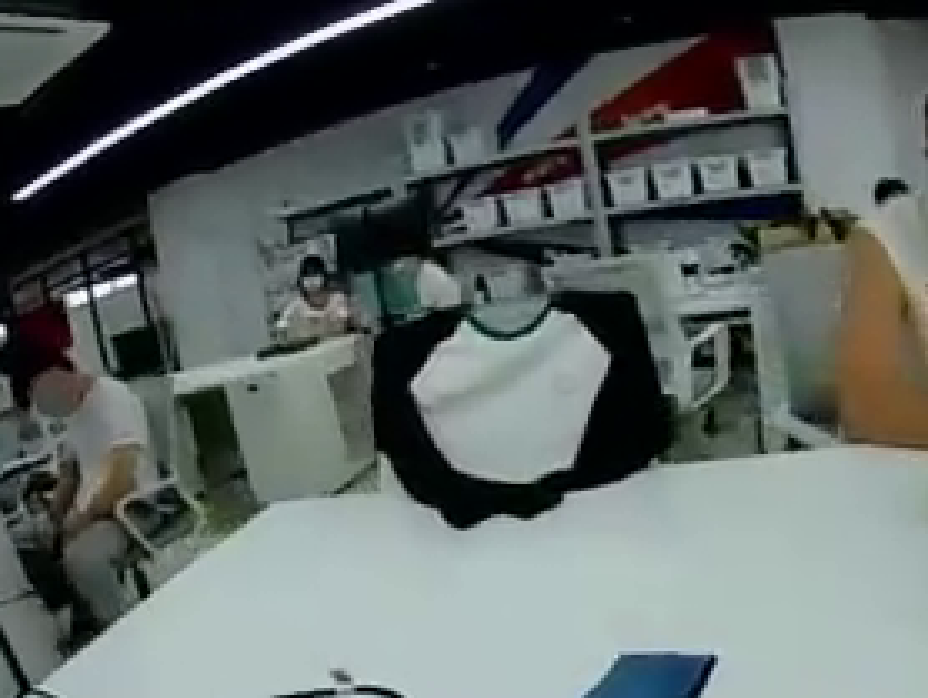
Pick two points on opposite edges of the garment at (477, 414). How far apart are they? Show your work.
Actual span ≈ 45.6 cm
Edges: (374, 432), (658, 385)
Span in the image = sqrt((658 - 374)^2 + (432 - 385)^2) = 288 px
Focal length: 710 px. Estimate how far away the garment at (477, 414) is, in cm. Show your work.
Depth = focal length * actual span / span in the image = 710 * 45.6 / 288 = 112.4 cm
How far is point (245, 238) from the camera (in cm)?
554.2
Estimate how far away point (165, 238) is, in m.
5.587
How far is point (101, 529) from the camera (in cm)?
190.3
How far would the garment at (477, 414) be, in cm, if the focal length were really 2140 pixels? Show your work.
Depth = focal length * actual span / span in the image = 2140 * 45.6 / 288 = 338.8 cm
